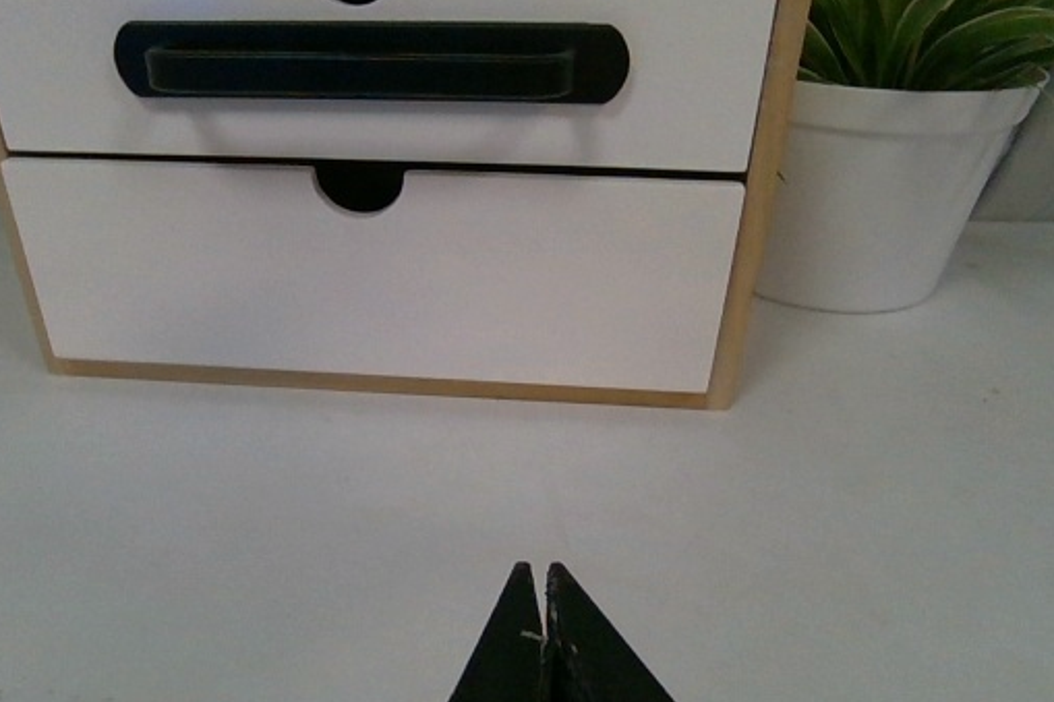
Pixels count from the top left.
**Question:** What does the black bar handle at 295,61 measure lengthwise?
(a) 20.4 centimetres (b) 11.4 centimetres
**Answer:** (a)

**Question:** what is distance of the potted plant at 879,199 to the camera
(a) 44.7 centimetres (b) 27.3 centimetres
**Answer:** (a)

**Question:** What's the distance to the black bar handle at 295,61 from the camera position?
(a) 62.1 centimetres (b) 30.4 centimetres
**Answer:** (b)

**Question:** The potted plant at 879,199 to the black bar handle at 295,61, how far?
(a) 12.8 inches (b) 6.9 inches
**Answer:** (a)

